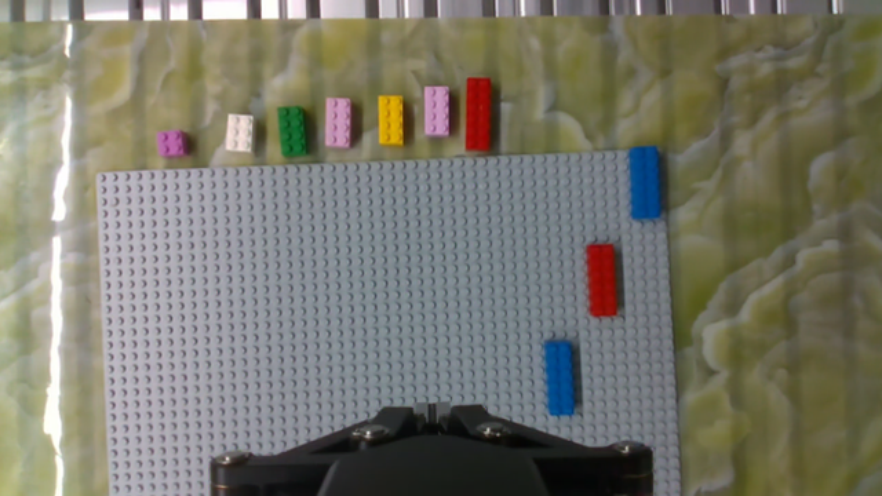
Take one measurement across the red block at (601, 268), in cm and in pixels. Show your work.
Actual span ≈ 4.7 cm
Edge pixels: (600, 244), (603, 315)
Span in pixels = √((603 - 600)² + (315 - 244)²) = 71 px
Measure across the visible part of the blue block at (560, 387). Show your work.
Actual span ≈ 4.7 cm
Edge pixels: (557, 343), (562, 415)
Span in pixels = √((562 - 557)² + (415 - 343)²) = 72 px
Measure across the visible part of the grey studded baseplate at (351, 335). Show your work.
Actual span ≈ 37.3 cm
Edge pixels: (105, 346), (669, 322)
Span in pixels = √((669 - 105)² + (346 - 322)²) = 565 px
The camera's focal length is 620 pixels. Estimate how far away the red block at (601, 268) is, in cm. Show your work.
Depth = focal length · actual span / span in pixels = 620 · 4.7 / 71 = 41.0 cm
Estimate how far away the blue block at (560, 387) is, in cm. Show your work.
Depth = focal length · actual span / span in pixels = 620 · 4.7 / 72 = 40.5 cm
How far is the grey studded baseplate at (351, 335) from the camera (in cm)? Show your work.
Depth = focal length · actual span / span in pixels = 620 · 37.3 / 565 = 40.9 cm
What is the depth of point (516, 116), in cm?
42.2
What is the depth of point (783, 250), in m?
0.42
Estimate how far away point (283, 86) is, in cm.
41.9
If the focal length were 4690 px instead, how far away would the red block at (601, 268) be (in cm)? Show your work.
Depth = focal length · actual span / span in pixels = 4690 · 4.7 / 71 = 310.5 cm
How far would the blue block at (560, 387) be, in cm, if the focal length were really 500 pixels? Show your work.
Depth = focal length · actual span / span in pixels = 500 · 4.7 / 72 = 32.6 cm
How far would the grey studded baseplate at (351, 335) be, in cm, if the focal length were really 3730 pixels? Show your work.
Depth = focal length · actual span / span in pixels = 3730 · 37.3 / 565 = 246.2 cm
